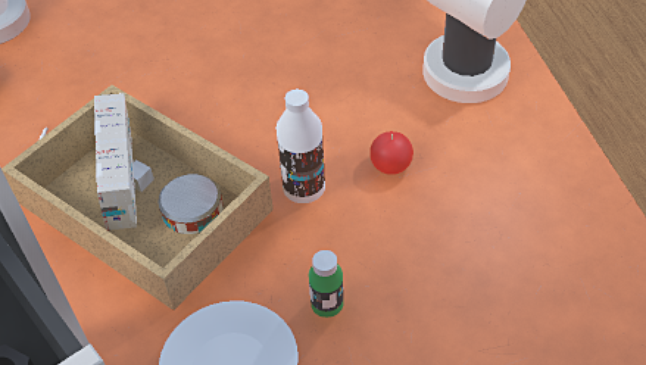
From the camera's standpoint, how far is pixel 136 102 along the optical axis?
125.4cm

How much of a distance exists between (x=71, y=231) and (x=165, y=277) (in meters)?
0.187

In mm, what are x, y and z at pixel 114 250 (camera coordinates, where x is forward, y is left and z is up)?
(1109, 265, -87)

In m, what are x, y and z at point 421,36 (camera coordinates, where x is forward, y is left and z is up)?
(1.438, -0.169, 0.251)

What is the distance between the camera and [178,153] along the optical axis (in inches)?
49.72

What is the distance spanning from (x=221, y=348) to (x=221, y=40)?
1.902 ft

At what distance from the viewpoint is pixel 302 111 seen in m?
1.097

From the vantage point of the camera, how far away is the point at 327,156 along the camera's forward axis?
1.274 m

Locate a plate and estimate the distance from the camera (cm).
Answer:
(228,364), 106.3 cm

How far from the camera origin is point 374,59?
1404mm

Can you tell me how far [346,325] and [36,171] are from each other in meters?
0.491

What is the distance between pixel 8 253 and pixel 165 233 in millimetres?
726

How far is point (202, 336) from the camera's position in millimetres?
1084

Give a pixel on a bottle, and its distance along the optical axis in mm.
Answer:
(300, 149), 1129 mm

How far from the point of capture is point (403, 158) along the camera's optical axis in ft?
3.968

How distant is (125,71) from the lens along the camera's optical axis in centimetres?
140.4
